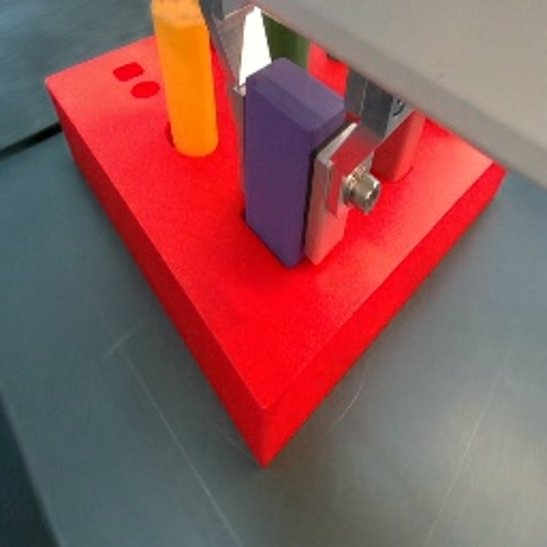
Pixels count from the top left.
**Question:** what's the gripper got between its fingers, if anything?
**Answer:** a purple block

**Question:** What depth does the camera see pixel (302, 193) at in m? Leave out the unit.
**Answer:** 0.121

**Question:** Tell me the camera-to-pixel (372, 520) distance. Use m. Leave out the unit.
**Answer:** 0.142

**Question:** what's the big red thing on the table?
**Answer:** a board with pegs in it

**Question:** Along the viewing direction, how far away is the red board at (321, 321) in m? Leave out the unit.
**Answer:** 0.133

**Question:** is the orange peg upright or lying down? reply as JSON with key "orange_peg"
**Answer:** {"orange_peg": "upright"}

